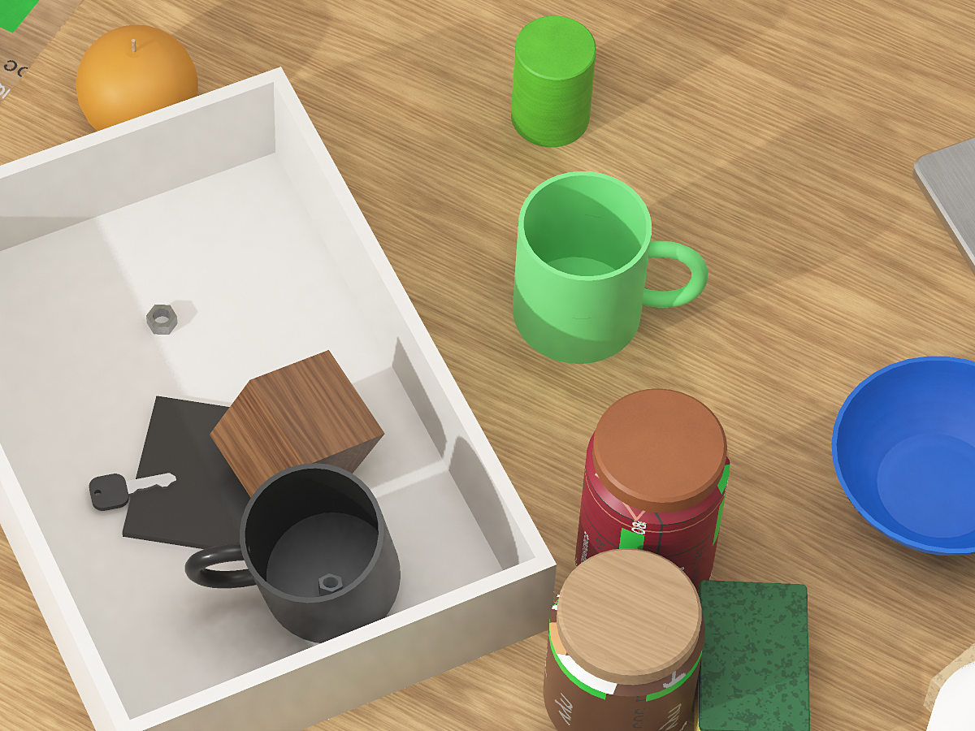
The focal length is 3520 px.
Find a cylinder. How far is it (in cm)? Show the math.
Pixel: (552, 80)
Edges: (548, 146), (558, 16)
Size in the image = √((558 − 548)² + (146 − 16)²) = 130 px
True size ≈ 8.4 cm
Depth = focal length × true size / size in the image = 3520 × 8.4 / 130 = 227.4 cm
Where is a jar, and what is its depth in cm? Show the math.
Pixel: (656, 481)
Edges: (642, 549), (670, 389)
Size in the image = √((670 − 642)² + (549 − 389)²) = 162 px
True size ≈ 8.9 cm
Depth = focal length × true size / size in the image = 3520 × 8.9 / 162 = 193.4 cm
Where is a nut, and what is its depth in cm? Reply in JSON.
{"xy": [162, 313], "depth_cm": 211.2}
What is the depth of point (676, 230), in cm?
216.6
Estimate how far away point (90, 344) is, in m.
2.102
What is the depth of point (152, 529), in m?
2.029
